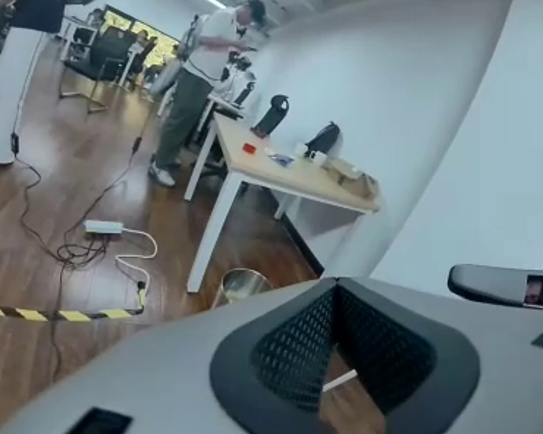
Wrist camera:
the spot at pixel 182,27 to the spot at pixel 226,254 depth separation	7.6 ft
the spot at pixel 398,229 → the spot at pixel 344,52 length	6.7 ft
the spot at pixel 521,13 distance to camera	1.1 ft
